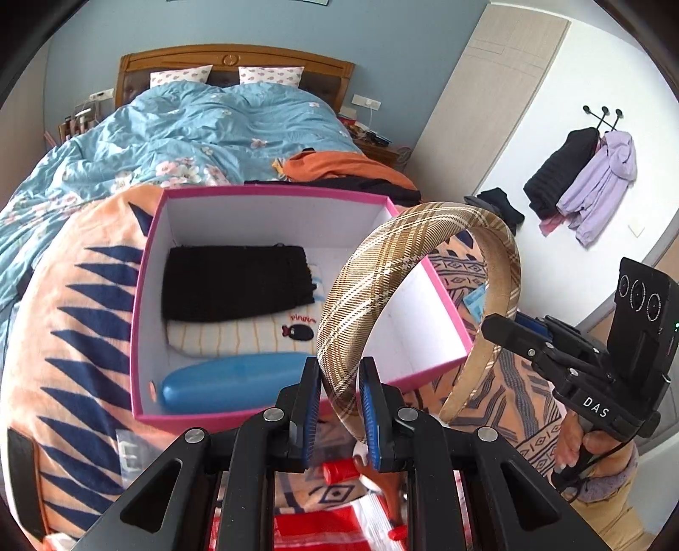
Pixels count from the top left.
Operator: Estimate the true distance between the black pouch near x=238, y=284 and the pink box near x=140, y=339. Report lengths in millimetres. Return JSON.
Robot: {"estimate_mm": 140}
Operator: I'd like the distance from the camera to the striped cloth near x=238, y=337. Report lengths in millimetres. Return JSON.
Robot: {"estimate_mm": 257}
Operator: From where this photo was taken, how far away is the point at x=535, y=221, in millimetres? Return JSON.
Robot: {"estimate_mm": 1215}
Operator: Along the camera's viewing axis, how much farther is the black pouch near x=238, y=284 than the tan plaid headband near x=382, y=271, in millimetres? Return JSON.
Robot: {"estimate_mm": 193}
Operator: Estimate, in the real 3D scene, the distance from the blue case near x=234, y=384 to the striped cloth near x=238, y=337. Report lengths in millimetres. Return JSON.
Robot: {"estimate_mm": 75}
